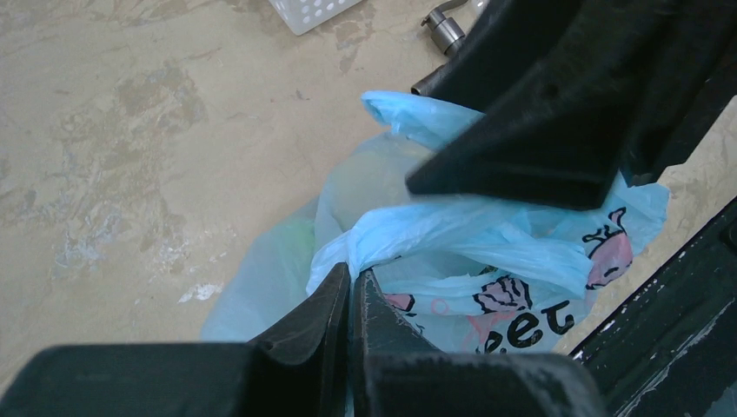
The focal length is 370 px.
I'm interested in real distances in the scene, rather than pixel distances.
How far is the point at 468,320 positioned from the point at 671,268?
1.062ft

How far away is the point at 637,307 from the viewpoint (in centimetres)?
36.4

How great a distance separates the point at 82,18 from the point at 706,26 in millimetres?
521

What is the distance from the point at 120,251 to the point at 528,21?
0.377 meters

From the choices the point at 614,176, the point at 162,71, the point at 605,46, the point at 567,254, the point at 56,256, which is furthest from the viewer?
the point at 162,71

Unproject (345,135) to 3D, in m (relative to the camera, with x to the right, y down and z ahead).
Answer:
(-0.030, -0.078, 0.385)

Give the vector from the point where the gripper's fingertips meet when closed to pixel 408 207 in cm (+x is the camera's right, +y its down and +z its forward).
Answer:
(2.2, -2.6, 0.8)

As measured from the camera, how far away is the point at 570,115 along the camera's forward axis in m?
0.123

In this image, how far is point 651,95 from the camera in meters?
0.107

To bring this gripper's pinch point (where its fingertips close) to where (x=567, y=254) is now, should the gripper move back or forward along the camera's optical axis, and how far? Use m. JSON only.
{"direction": "forward", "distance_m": 0.026}

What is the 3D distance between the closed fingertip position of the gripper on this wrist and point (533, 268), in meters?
0.081

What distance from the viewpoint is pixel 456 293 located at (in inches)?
6.62

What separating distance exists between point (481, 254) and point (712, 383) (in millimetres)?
359

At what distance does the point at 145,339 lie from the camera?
33.1cm

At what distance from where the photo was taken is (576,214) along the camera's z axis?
0.583ft

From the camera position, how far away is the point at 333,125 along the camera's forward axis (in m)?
0.387

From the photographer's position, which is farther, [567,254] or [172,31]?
[172,31]

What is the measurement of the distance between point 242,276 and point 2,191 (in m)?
0.243

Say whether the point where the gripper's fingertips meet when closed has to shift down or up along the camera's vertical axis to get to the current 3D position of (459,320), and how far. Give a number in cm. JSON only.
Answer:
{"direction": "down", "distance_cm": 2.7}

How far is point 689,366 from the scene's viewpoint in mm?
351

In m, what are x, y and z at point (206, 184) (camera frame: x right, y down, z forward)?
(-0.165, -0.027, 0.365)

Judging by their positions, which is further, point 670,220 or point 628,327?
point 670,220

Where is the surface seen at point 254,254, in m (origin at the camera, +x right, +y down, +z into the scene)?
(-0.112, 0.040, 0.349)

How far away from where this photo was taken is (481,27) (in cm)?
14.9

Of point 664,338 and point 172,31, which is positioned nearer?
point 664,338

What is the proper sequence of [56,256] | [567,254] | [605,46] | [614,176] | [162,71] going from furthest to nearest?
1. [162,71]
2. [56,256]
3. [567,254]
4. [614,176]
5. [605,46]

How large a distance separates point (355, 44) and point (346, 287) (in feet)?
1.168
